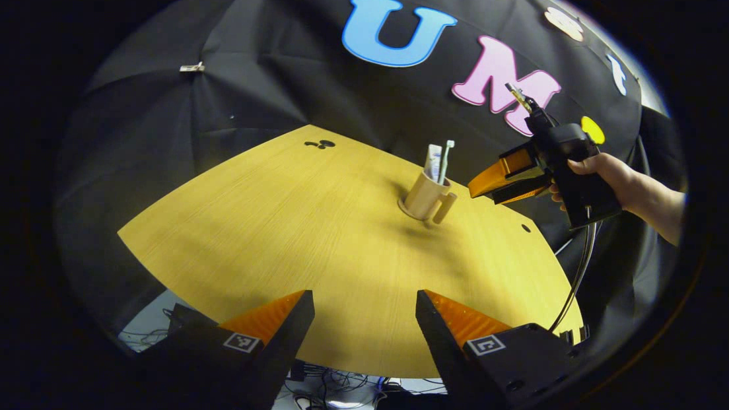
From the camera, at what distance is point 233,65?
1.560 ft

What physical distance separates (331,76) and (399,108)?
26.7 centimetres

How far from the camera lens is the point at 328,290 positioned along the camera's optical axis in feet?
0.805

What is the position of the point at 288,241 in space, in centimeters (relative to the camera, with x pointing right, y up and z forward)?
(-10.9, -6.0, 28.9)

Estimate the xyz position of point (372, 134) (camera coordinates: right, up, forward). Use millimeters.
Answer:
(30, 296, 741)

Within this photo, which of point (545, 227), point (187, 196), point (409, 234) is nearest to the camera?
point (187, 196)

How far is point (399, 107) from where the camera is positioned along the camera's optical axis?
644 mm

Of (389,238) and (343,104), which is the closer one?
(389,238)

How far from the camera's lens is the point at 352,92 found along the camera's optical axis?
632 millimetres

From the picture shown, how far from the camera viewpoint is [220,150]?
2.074ft

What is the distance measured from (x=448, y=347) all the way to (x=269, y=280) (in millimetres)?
216

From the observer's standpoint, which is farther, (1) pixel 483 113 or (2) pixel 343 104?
(2) pixel 343 104

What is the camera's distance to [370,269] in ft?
0.984

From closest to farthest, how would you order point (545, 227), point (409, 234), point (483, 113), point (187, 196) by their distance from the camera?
point (187, 196)
point (409, 234)
point (483, 113)
point (545, 227)

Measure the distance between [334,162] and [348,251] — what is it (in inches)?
13.26

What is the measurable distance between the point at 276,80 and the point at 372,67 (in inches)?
13.61

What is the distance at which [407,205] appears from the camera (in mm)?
479

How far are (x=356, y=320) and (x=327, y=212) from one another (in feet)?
0.717

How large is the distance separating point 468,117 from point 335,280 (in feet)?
2.254

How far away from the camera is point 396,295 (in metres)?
0.272

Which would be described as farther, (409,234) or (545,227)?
(545,227)

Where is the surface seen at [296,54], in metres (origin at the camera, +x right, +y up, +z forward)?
(-0.237, 0.582, 0.522)

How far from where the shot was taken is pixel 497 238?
1.767ft
